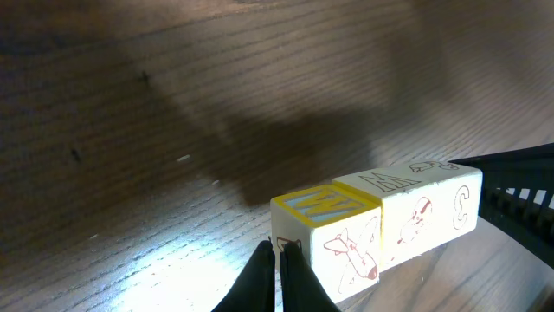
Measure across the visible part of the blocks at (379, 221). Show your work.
True span: about 3.8 cm
Edges: (363, 171), (393, 266)
Apparent span = sqrt((393 - 363)^2 + (266 - 171)^2) = 100 px
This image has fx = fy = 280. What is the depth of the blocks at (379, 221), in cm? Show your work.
Depth = focal length * true span / apparent span = 280 * 3.8 / 100 = 10.6 cm
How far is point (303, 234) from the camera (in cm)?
8.7
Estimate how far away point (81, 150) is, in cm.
10.2
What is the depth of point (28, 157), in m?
0.10
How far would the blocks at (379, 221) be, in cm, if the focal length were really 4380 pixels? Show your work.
Depth = focal length * true span / apparent span = 4380 * 3.8 / 100 = 166.4 cm
